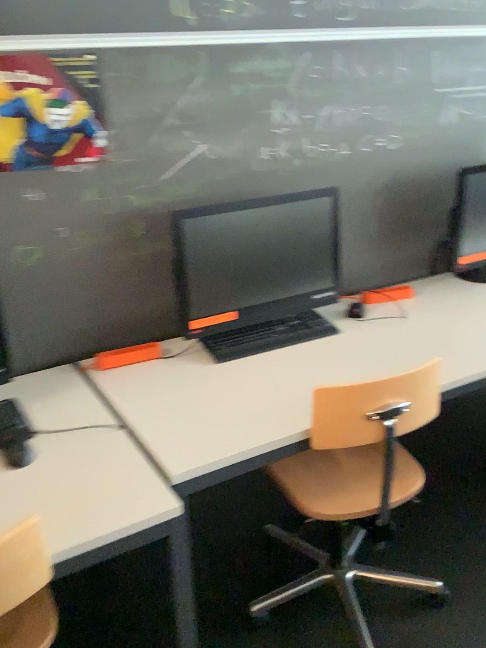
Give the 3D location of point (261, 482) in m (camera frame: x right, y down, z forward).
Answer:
(0.07, 0.61, 2.55)

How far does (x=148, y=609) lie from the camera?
202 cm

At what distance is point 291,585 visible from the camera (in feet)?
6.68

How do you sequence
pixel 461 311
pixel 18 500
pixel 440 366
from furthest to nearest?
pixel 461 311 > pixel 440 366 > pixel 18 500

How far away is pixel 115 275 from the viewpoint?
78.4 inches

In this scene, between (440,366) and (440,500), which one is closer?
(440,366)

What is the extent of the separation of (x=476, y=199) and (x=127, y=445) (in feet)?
5.08

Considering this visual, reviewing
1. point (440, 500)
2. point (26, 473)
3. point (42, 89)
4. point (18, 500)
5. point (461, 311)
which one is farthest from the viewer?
point (440, 500)

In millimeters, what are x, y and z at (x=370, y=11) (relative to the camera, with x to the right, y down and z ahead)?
(459, -1123, 2279)

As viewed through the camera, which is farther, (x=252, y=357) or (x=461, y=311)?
(x=461, y=311)

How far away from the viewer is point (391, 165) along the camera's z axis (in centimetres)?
240

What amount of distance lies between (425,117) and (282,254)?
878 mm

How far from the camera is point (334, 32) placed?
219cm

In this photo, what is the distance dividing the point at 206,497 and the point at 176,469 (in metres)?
1.10

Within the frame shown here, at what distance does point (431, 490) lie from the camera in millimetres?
2526

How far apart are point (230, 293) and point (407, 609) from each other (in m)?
1.08

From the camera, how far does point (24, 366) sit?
6.28 feet

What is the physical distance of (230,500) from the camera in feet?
8.14

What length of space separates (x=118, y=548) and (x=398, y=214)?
5.57ft

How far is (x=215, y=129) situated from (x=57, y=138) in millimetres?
502

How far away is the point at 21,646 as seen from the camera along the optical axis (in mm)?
1388

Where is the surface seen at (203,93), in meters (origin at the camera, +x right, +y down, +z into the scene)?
(-0.12, -0.71, 1.94)

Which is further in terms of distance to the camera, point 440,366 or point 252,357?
point 252,357
